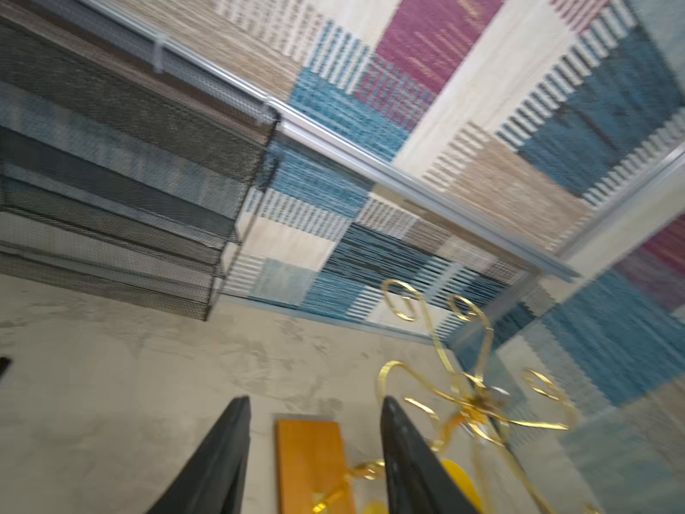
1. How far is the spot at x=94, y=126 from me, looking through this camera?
37.5 centimetres
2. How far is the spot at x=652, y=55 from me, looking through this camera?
52.1 centimetres
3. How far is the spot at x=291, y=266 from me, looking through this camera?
63.7 centimetres
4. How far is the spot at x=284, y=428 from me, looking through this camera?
46.5 centimetres
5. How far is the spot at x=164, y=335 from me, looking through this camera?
47.2 centimetres
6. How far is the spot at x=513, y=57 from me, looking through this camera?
46.2 centimetres
